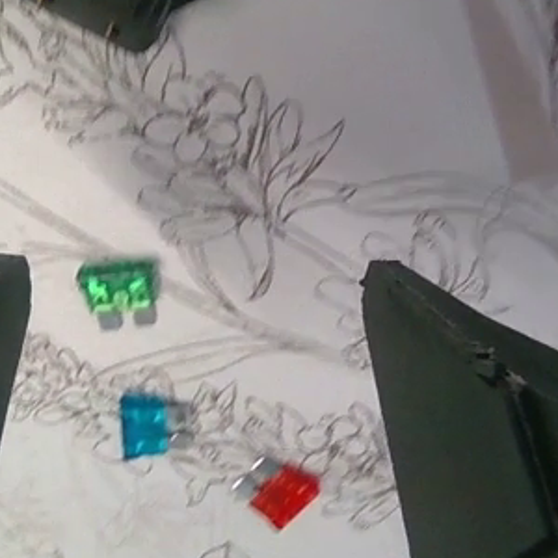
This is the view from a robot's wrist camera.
The camera's distance to the red fuse near <278, 488> comes out to 0.207 meters.
Width-wise, the green fuse near <116, 287> comes in at 0.019 meters.
From the image, the width of the red fuse near <278, 488> is estimated at 0.018 meters.
The estimated depth of the blue fuse near <153, 421> from the camera is 0.199 meters.
